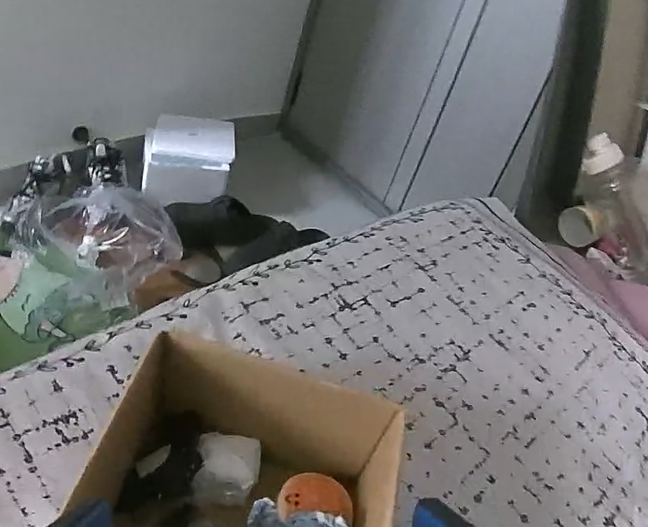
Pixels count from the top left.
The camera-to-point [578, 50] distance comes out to 0.72 metres.
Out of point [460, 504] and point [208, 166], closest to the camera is point [460, 504].
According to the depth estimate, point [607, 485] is 0.44 metres from the camera.
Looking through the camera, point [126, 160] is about 1.33 metres away.
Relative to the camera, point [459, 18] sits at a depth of 1.24 metres.
